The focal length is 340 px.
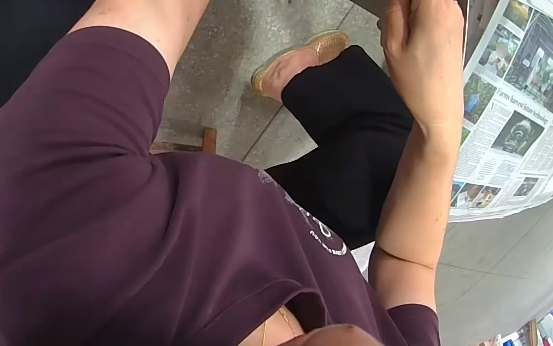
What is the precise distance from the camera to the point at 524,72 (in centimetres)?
47.8

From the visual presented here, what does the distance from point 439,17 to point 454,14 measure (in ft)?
0.062

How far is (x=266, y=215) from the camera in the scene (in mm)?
250

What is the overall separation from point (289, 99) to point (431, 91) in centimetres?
40.6

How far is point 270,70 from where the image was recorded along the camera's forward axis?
68.3 cm

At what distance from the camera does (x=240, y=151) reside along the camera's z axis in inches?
35.12

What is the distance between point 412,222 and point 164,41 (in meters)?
0.278

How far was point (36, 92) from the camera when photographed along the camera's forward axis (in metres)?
0.129

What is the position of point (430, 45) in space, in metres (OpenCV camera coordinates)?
(0.111, -0.086, 0.208)

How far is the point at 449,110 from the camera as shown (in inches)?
9.14

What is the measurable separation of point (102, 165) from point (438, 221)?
31.1 cm

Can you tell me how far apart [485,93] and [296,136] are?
52.0cm

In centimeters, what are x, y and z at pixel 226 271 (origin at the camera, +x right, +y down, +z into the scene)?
(-2.8, 5.7, 18.5)

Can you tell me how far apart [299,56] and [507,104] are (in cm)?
44.1

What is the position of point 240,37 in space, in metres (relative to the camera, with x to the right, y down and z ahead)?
(-0.075, -0.294, 0.686)

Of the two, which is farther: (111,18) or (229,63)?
(229,63)

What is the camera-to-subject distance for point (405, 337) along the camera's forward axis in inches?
10.71

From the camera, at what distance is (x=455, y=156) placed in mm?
267

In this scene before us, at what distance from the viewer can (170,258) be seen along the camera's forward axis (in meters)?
0.154

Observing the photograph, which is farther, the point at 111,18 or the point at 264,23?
the point at 264,23
